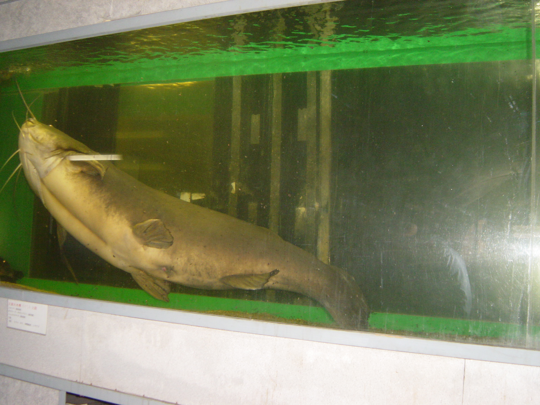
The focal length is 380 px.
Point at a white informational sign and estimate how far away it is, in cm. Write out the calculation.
Position in the image: (27, 316)
Opposite edges: (7, 309), (46, 323)
Apparent size = sqrt((46 - 7)^2 + (323 - 309)^2) = 41 px
Real size: about 12.0 cm
Depth = focal length * real size / apparent size = 380 * 12.0 / 41 = 111.2 cm
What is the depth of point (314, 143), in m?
0.874
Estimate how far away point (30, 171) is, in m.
1.219
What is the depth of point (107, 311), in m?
1.007
